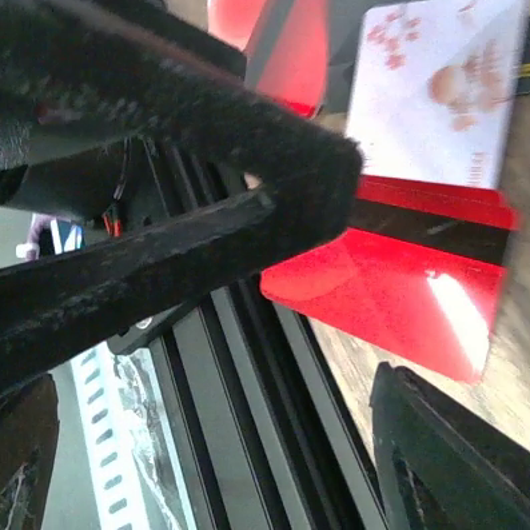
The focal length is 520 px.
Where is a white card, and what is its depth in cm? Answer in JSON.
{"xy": [438, 59], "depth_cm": 17.1}
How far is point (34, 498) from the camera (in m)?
0.090
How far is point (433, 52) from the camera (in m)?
0.172
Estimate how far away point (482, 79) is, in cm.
16.0
